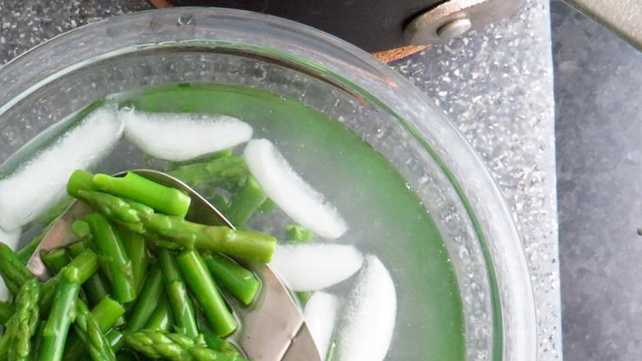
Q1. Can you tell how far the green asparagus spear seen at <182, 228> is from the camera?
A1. 49.5 cm

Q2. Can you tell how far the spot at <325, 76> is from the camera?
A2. 53.4 cm

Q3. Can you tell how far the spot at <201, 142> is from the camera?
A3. 53.6 cm

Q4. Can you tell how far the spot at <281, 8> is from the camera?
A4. 52.2 cm

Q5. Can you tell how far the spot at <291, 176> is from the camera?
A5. 53.5 cm

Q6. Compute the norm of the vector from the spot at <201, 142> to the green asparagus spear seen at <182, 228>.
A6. 5.7 cm

